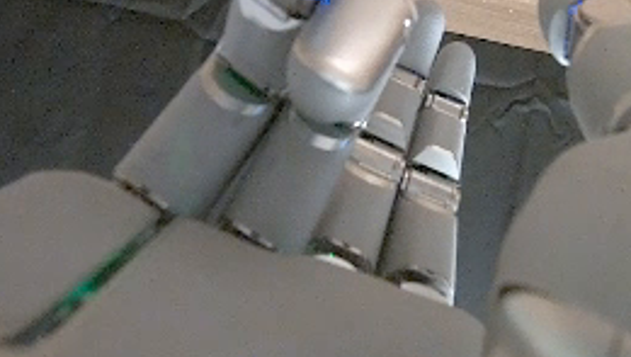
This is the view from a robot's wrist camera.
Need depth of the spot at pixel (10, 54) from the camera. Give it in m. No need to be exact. 0.63 m
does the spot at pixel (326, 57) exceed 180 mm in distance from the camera No
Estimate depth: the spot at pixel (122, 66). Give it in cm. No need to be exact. 62 cm
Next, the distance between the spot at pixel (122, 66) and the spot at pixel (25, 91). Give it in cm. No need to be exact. 11 cm
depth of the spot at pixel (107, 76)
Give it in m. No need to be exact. 0.63 m
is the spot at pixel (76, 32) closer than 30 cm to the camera No
